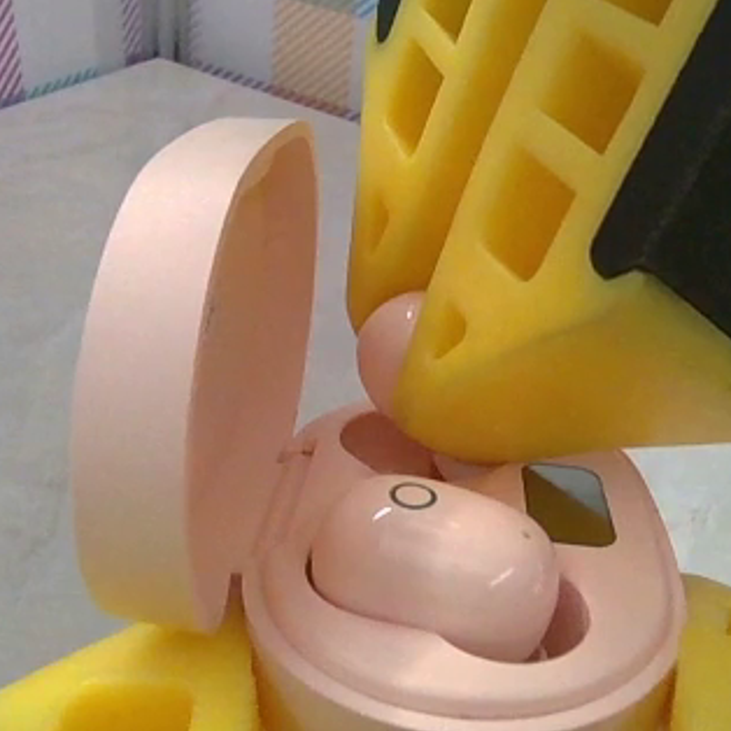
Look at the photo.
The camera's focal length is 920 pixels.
(1) Suppose the empty well and the seated earbud at column 424, row 566 switched positions. On which side of the seated earbud at column 424, row 566 would the empty well then be, right or left?
1: right
2: left
Solution: 2
(2) Would sliding the seated earbud at column 424, row 566 a little leftward in the image bring it nearer to the empty well?
1: no
2: yes
Solution: 1
(3) Relative to the open pink charging case at column 625, row 625, is the camera's pointing error a leftward one?
1: yes
2: no
Solution: 1
